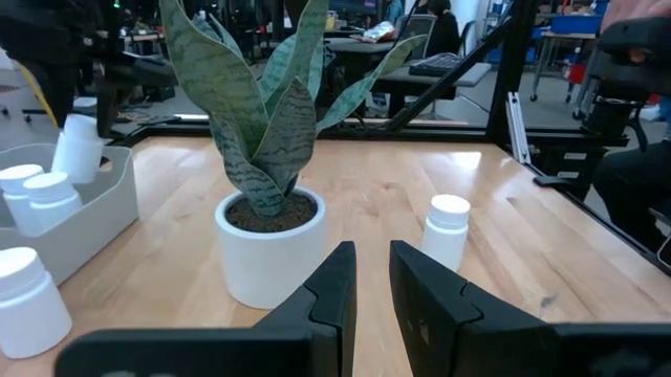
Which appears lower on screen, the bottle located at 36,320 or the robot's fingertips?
the bottle located at 36,320
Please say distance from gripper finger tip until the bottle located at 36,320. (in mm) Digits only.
260
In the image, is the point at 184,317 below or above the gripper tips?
below
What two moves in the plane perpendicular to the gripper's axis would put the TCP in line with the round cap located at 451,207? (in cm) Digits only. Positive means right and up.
+9.2, -6.3
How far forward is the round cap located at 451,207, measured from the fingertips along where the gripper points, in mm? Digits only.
188
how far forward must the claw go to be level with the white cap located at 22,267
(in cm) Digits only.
9.3
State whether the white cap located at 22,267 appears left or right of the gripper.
left
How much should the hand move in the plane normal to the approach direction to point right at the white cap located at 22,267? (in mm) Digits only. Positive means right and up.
-218, -67
